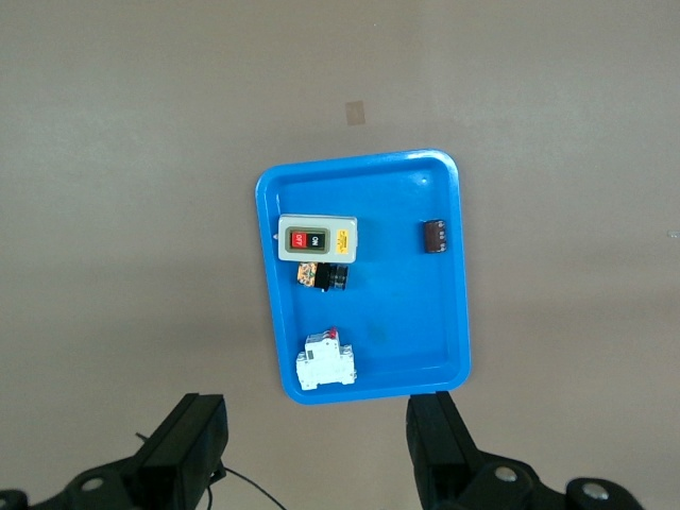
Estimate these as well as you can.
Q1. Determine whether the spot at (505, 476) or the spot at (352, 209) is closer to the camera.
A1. The spot at (505, 476).

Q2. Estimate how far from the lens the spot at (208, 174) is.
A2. Roughly 55.6 cm.

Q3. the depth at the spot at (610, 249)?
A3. Roughly 57.1 cm.

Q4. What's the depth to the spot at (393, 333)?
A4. Roughly 59.0 cm.

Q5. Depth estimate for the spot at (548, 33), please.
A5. Roughly 52.4 cm.

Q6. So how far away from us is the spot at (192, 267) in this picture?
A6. Roughly 57.7 cm.

